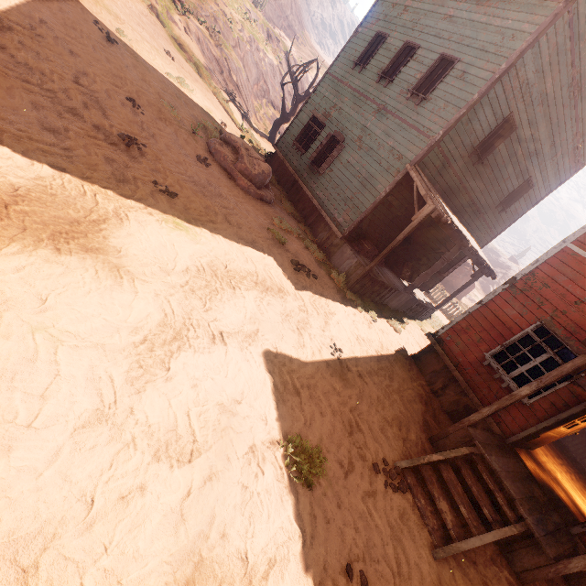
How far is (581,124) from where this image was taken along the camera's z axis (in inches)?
423

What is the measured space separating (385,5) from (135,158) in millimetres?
12719

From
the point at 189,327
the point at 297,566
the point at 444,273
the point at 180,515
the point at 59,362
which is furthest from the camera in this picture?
the point at 444,273

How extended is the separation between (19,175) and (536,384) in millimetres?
8969

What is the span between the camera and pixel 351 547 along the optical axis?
3359mm

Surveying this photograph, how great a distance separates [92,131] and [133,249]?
12.3 feet

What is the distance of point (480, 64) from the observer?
28.0ft

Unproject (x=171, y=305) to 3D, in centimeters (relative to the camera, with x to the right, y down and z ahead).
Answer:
(-170, 17, 409)

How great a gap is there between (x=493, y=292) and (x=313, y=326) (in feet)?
17.9

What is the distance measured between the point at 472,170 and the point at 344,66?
24.4ft

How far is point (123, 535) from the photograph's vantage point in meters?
2.17

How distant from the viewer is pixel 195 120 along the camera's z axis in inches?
437

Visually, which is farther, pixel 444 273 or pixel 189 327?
pixel 444 273

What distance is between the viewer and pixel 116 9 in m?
11.2

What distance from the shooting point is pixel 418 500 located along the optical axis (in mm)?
4621

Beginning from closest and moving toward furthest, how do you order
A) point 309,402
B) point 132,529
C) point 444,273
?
point 132,529, point 309,402, point 444,273

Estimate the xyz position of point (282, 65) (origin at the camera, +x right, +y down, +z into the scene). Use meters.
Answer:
(-1.23, -26.65, 34.31)

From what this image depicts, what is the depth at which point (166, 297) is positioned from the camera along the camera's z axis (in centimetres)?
413

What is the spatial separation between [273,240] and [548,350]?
739cm

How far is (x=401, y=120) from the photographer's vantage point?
33.0ft

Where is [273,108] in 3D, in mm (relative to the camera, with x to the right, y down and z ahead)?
(-2050, -19215, 30516)

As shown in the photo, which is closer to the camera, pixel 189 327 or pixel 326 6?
pixel 189 327

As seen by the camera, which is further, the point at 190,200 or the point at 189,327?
the point at 190,200
